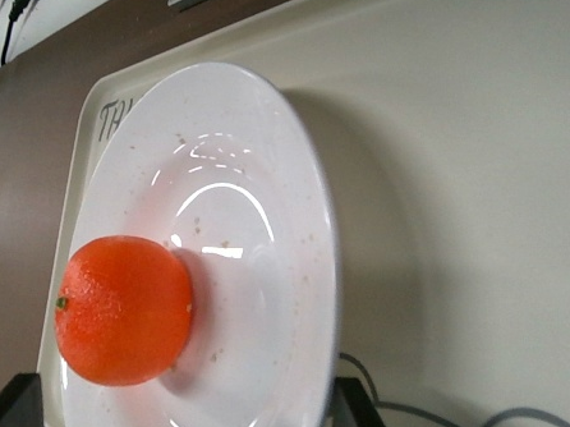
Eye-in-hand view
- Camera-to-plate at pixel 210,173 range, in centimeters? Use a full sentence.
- In camera coordinates, the plate at pixel 210,173 has a depth of 24.9 cm.
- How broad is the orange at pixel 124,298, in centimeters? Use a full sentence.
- To grasp the orange at pixel 124,298, the gripper must open about 6.4 cm.
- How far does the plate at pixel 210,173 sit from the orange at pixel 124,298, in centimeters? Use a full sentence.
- Going straight from the orange at pixel 124,298 to the plate at pixel 210,173 covers 7.5 cm.
